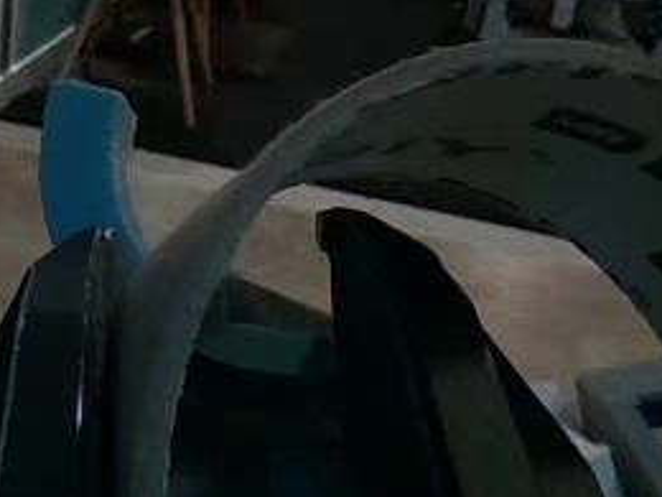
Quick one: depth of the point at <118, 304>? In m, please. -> 0.085 meters
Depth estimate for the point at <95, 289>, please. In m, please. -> 0.082 meters
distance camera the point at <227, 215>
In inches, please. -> 3.2 inches
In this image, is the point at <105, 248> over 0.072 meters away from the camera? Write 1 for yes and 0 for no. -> 1
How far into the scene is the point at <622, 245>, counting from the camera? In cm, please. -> 11.5 centimeters
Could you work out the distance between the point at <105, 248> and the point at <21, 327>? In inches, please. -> 0.6 inches
